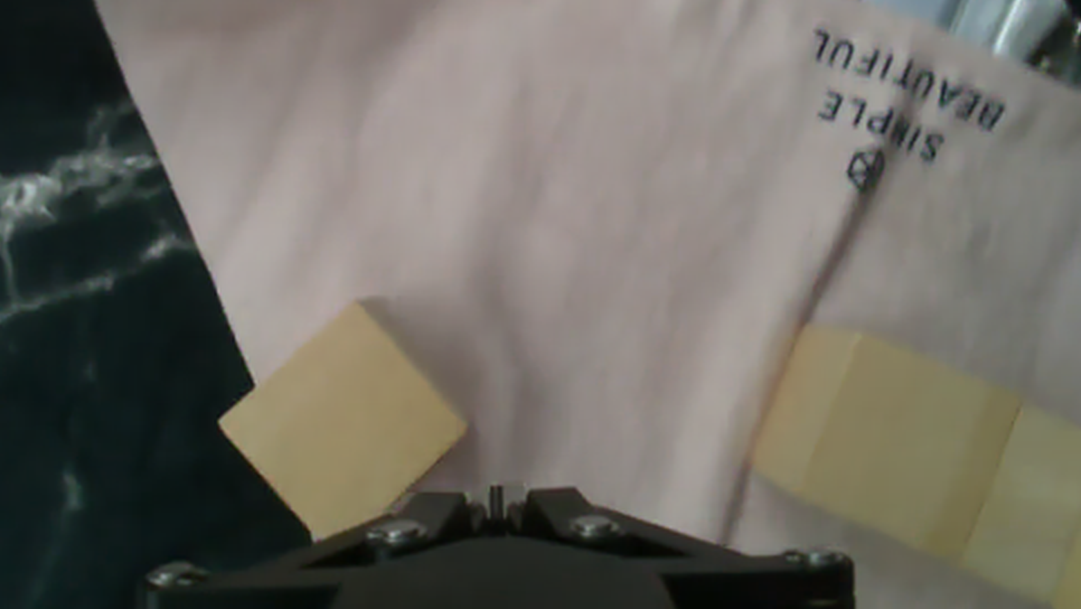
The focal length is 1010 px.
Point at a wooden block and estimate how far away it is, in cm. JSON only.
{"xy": [345, 426], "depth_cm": 33.3}
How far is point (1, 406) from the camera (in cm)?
38.7
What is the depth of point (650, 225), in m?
0.399
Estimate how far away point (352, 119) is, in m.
0.400
